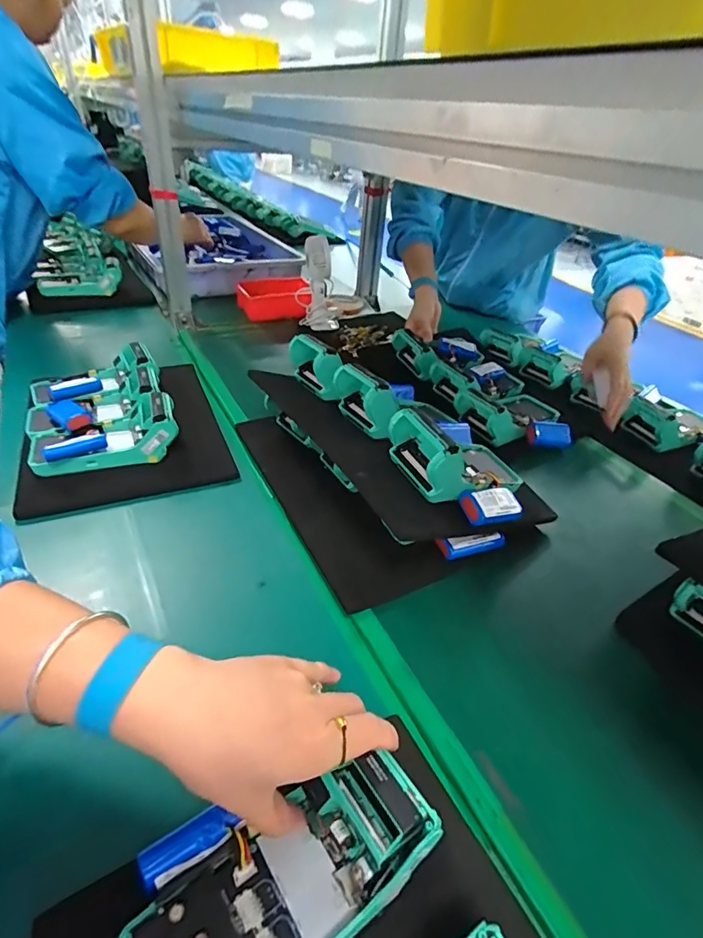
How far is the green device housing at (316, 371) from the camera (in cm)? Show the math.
Edge pixels: (288, 352), (339, 397)
Real size: about 8.7 cm
Size in the image = sqrt((339 - 288)^2 + (397 - 352)^2) = 68 px
Focal length: about 470 px
Depth = focal length * real size / size in the image = 470 * 8.7 / 68 = 60.1 cm
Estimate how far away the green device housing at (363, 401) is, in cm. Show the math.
Edge pixels: (335, 373), (399, 408)
Real size: about 8.2 cm
Size in the image = sqrt((399 - 335)^2 + (408 - 373)^2) = 73 px
Depth = focal length * real size / size in the image = 470 * 8.2 / 73 = 52.8 cm
